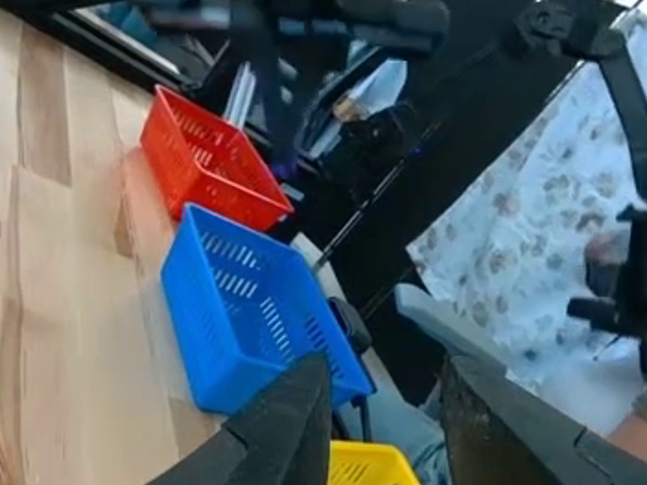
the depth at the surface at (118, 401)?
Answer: 12.7 inches or so.
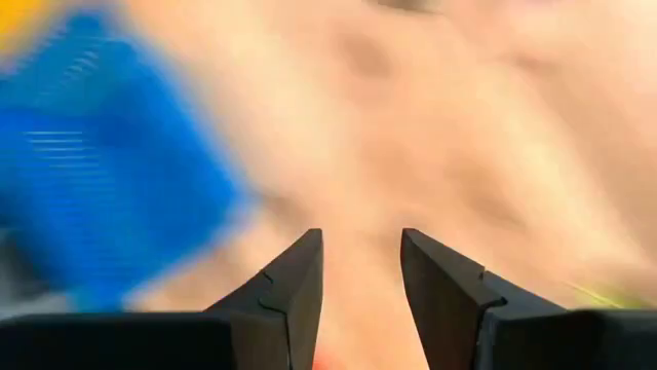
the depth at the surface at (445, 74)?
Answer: 8.5 inches or so.
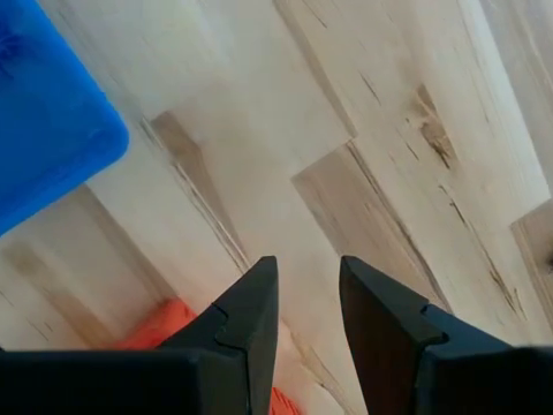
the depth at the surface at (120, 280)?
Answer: 8.1 inches or so.
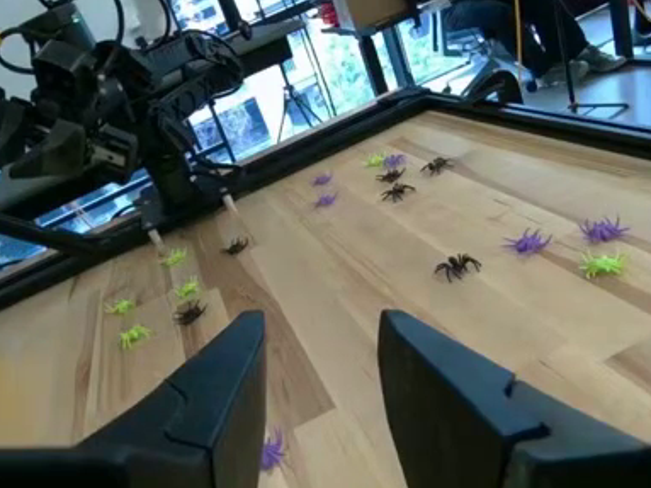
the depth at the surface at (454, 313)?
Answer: 15.0 inches or so.
